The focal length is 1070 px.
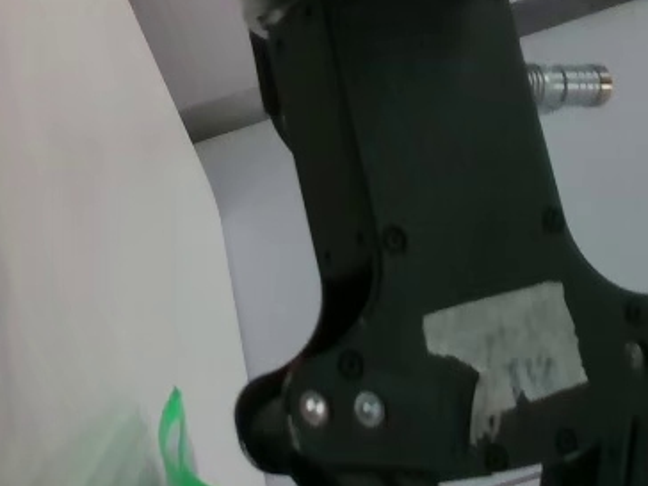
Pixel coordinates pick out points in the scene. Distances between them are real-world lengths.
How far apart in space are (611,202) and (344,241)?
0.498m

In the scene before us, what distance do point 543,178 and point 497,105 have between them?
0.011 m

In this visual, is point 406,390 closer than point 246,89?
Yes

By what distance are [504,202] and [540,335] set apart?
1.7 centimetres

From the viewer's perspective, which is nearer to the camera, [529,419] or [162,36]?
[529,419]

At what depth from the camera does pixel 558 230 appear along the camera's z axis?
0.433 feet

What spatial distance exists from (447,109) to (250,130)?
1.830 feet

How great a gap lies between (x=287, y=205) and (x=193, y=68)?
0.101 meters

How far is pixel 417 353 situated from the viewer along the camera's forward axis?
121mm

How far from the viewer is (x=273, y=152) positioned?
672 mm

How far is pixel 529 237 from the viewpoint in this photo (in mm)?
130

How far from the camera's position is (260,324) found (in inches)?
24.46

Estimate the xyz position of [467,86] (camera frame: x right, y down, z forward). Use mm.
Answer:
(17, -19, 131)

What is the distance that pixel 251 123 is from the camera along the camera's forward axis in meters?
0.674

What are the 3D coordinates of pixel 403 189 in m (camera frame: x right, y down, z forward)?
(0.009, -0.006, 0.124)

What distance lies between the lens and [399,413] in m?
0.119

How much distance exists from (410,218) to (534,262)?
0.017 meters

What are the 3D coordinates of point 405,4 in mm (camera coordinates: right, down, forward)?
(10, -29, 130)

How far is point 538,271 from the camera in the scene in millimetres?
129

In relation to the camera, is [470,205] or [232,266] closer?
[470,205]

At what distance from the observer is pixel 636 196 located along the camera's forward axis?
0.598 m
